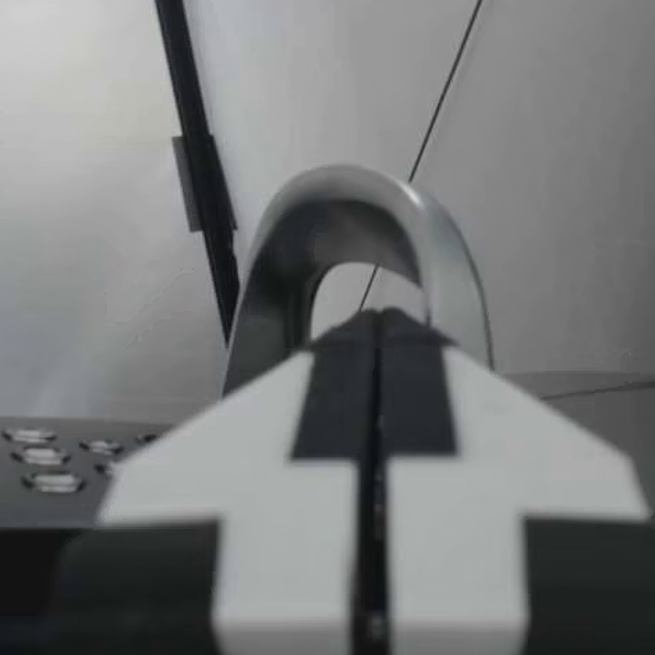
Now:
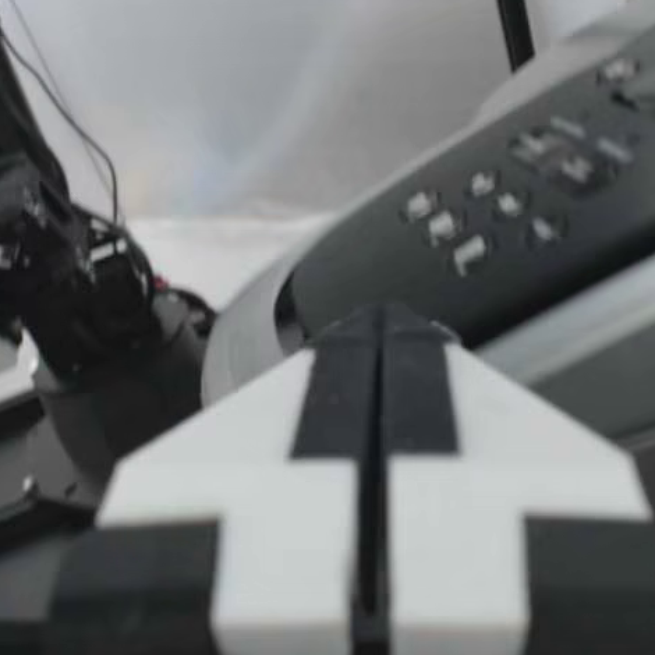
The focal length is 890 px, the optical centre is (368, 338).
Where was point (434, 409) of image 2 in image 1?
on the gripper
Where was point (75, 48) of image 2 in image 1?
out of view
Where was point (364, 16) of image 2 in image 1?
[97, 367]
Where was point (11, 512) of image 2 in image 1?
out of view
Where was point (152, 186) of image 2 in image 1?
out of view
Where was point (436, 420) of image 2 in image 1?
on the gripper
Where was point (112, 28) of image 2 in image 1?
out of view
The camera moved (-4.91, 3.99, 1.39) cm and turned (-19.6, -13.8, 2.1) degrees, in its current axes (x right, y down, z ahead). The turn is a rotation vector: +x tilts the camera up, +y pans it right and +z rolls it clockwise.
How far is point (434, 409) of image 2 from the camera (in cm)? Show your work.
Match in image 1: it moves with the camera, so can't triangulate
Depth by eye ≈ 8.3 cm
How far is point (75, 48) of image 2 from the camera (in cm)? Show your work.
Match in image 1: out of view, so can't triangulate
Depth by eye ≈ 83.5 cm
